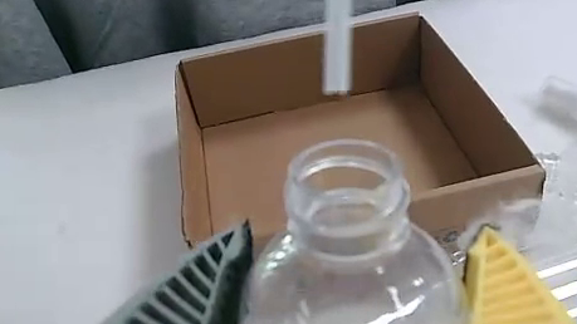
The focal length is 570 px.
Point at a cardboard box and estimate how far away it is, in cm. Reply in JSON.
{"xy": [253, 106], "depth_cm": 41.0}
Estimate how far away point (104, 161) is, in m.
0.419
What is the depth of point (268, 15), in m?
0.501
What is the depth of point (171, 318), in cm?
9.8
